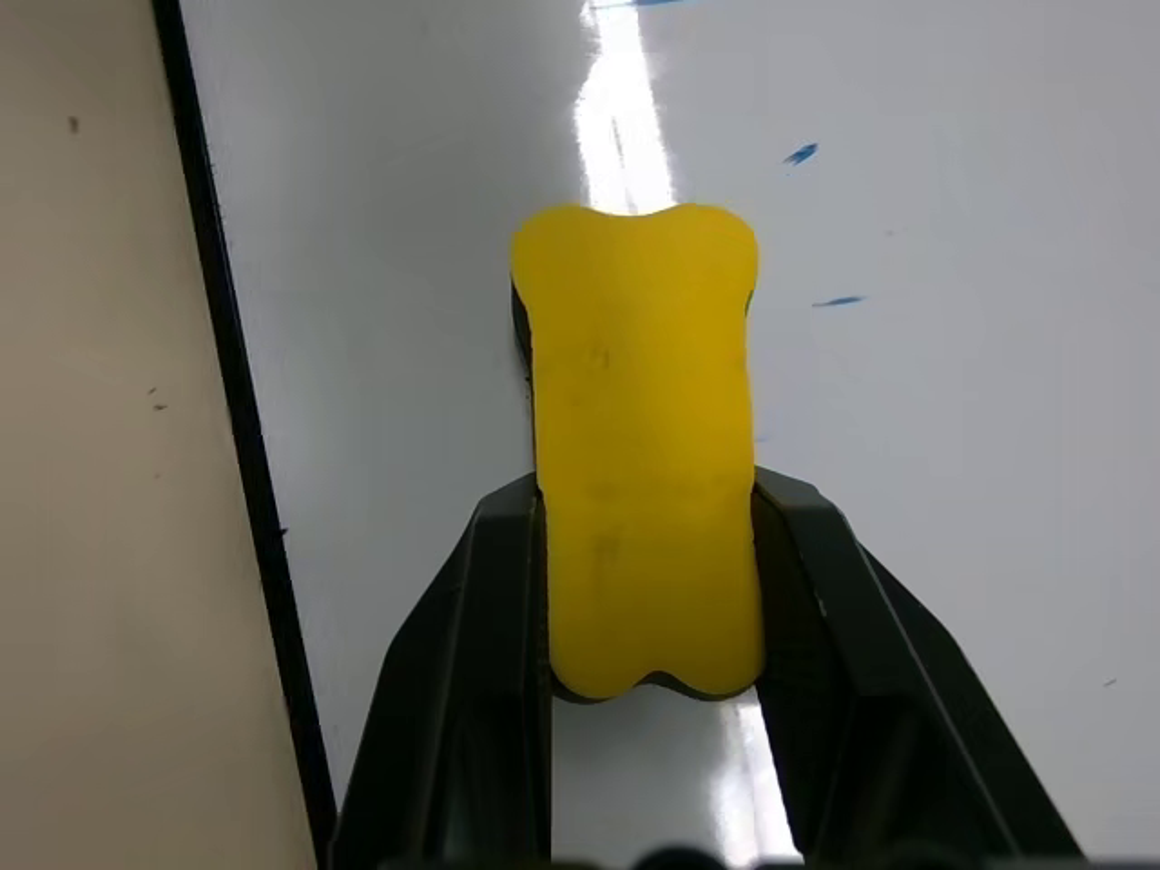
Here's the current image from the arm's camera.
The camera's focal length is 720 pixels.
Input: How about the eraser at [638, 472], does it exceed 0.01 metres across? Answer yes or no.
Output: Yes.
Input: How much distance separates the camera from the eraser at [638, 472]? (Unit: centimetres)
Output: 8.9 centimetres.
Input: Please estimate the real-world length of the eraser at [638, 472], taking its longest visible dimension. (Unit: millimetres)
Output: 61 millimetres.
